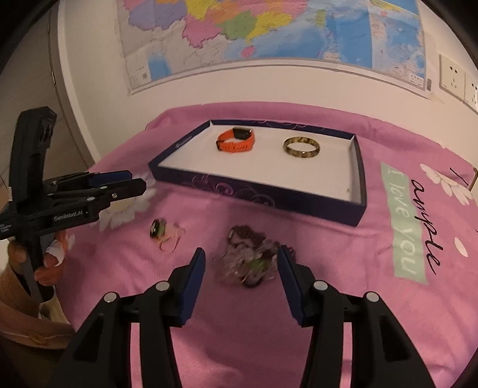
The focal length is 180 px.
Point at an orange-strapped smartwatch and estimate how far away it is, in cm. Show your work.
Position in the image: (241, 134)
Opposite edges: (216, 142), (254, 137)
Size in the image = sqrt((254 - 216)^2 + (142 - 137)^2) = 38 px
True size: about 6.5 cm
Distance from the camera = focal length * true size / size in the image = 180 * 6.5 / 38 = 30.8 cm
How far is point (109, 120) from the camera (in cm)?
70.8
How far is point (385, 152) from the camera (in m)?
0.24
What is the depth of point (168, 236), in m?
0.19
